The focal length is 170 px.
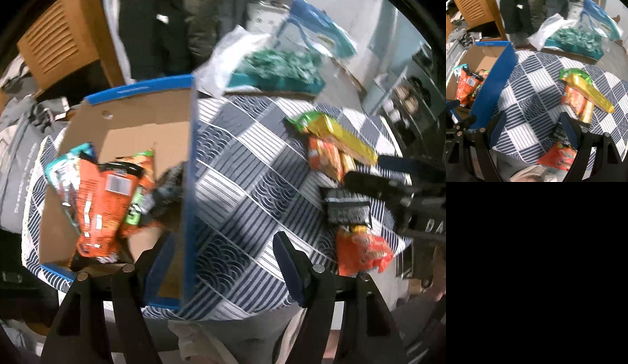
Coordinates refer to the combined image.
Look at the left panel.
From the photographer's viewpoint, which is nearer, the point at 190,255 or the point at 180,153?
the point at 190,255

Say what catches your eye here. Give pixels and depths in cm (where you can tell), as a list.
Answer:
- teal packet (63, 169)
- blue-edged cardboard box (138, 91): 23.9 cm
- dark packet (167, 192): 18.1 cm
- orange snack bag (102, 207): 16.8 cm
- yellow packet (345, 138): 25.5 cm

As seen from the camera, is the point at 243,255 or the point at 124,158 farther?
the point at 124,158

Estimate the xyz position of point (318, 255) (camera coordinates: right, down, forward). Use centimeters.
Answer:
(15.6, 11.8, 23.2)

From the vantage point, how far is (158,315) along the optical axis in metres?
0.186

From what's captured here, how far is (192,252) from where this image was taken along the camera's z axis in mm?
196

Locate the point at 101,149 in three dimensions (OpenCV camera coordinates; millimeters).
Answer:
(-260, -72, 300)

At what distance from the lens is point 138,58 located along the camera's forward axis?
1.240 feet

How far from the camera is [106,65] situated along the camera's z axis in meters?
0.442

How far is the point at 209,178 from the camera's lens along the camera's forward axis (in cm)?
27.7

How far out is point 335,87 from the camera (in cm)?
104.2

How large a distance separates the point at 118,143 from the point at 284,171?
0.335 metres

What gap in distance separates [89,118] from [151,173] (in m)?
0.186

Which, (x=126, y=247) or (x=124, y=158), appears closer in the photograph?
(x=126, y=247)

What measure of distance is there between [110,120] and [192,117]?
0.228 meters

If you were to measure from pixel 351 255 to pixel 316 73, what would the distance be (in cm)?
50.3

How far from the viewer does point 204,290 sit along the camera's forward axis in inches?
8.28

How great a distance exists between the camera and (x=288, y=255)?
8.4cm
